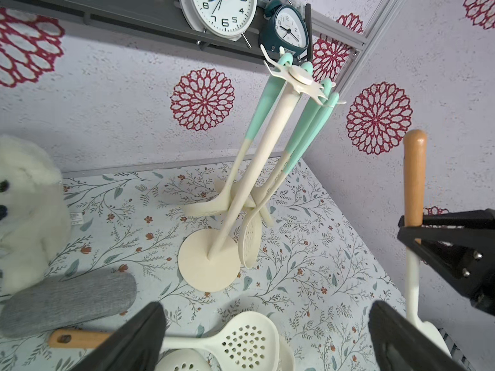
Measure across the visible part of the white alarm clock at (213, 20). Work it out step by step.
True span: about 9.6 cm
Edge pixels: (186, 20), (251, 20)
Span in pixels = 251 - 186 = 65 px
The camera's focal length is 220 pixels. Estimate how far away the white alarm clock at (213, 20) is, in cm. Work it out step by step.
Distance = focal length * true span / span in pixels = 220 * 9.6 / 65 = 32.5 cm
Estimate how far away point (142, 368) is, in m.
0.08
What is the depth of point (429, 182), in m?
0.61
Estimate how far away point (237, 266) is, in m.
0.49
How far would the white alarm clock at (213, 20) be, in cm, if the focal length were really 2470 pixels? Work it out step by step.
Distance = focal length * true span / span in pixels = 2470 * 9.6 / 65 = 364.8 cm
